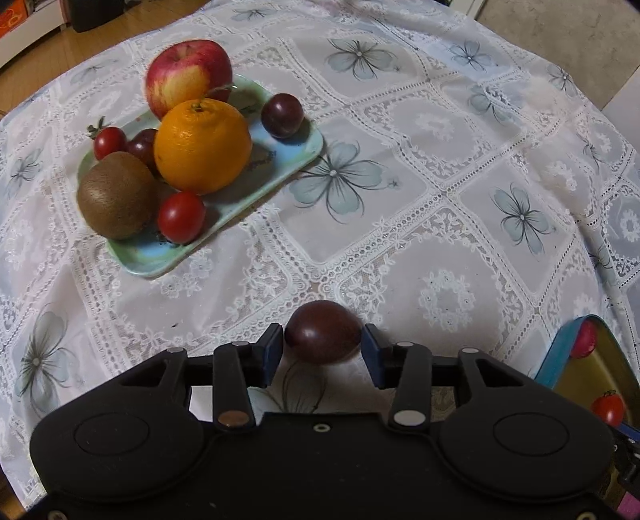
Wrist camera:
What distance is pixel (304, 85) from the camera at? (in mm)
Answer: 268 mm
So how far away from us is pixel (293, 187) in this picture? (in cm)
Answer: 22.1 cm
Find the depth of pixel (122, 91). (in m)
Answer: 0.243 m
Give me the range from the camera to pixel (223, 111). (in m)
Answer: 0.164 m
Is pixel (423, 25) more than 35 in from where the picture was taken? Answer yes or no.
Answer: No
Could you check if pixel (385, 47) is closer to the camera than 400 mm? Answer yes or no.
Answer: Yes
